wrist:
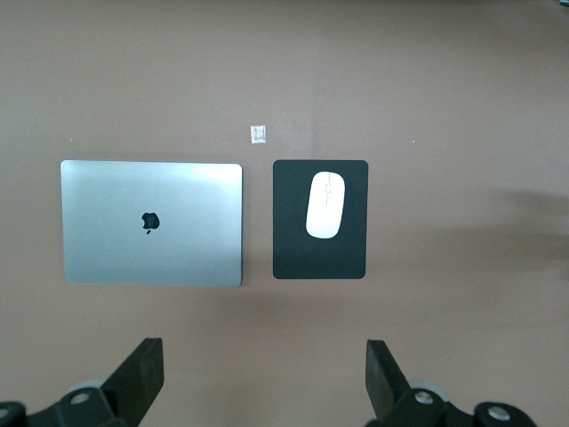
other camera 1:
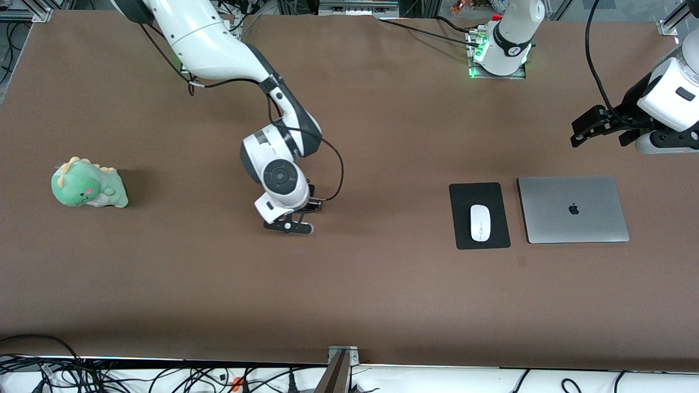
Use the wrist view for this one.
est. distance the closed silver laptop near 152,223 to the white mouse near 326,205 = 29.8 cm.
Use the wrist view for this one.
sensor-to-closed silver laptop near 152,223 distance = 58.2 cm.
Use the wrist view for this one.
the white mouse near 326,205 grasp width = 5.8 cm.
